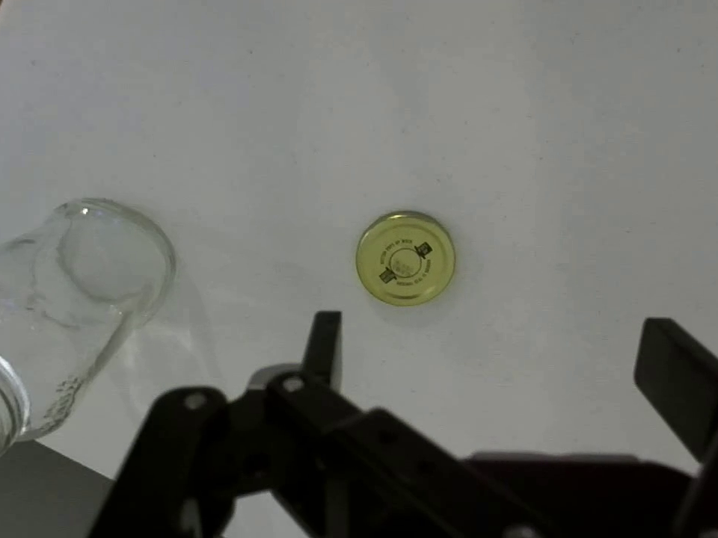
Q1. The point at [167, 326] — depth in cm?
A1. Approx. 40.3 centimetres.

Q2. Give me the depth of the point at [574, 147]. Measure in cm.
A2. Approx. 33.0 centimetres.

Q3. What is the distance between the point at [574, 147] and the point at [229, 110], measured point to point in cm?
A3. Approx. 21.0 centimetres.

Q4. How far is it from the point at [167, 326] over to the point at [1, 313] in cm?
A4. Approx. 16.8 centimetres.

